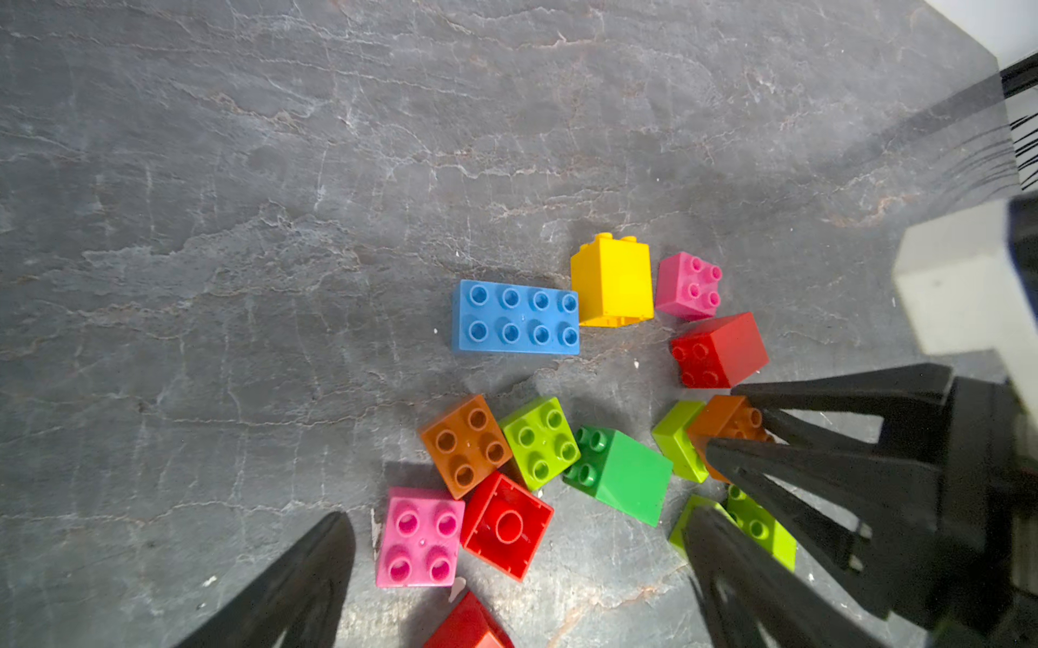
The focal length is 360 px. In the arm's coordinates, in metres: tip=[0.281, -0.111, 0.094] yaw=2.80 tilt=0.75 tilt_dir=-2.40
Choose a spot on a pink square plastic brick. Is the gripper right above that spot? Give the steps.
Pink square plastic brick: at (427, 514)
Spot straight below the gripper: (455, 479)
Gap right in the picture ~ -0.011 m
Gap up in the picture ~ -0.014 m
Picture right, in the arm's axes = (cos(yaw), sin(yaw)) = (cos(2.80), sin(2.80)) = (-0.942, 0.335)
Picture up, in the arm's axes = (-sin(yaw), cos(yaw)) = (-0.335, -0.942)
Move = gap right * picture right + gap up * picture up = -0.011 * (-0.942, 0.335) + (-0.014) * (-0.335, -0.942) = (0.015, 0.010) m
New position = tip + move = (0.281, -0.111) + (0.015, 0.010) = (0.296, -0.101) m
Length of the move = sqrt(0.015**2 + 0.010**2) = 0.018 m
Lined up (within 0.02 m)? 0.018 < 0.02, so yes
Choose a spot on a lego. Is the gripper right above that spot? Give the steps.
Lego: at (611, 268)
Spot straight below the gripper: (455, 479)
Gap right in the picture ~ 0.076 m
Gap up in the picture ~ 0.093 m
Picture right, in the arm's axes = (cos(yaw), sin(yaw)) = (cos(2.80), sin(2.80)) = (-0.942, 0.335)
Picture up, in the arm's axes = (-sin(yaw), cos(yaw)) = (-0.335, -0.942)
Move = gap right * picture right + gap up * picture up = 0.076 * (-0.942, 0.335) + 0.093 * (-0.335, -0.942) = (-0.103, -0.062) m
New position = tip + move = (0.281, -0.111) + (-0.103, -0.062) = (0.178, -0.173) m
Length of the move = sqrt((-0.103)**2 + (-0.062)**2) = 0.120 m
Lined up (within 0.02 m)? 0.120 >= 0.02, so no
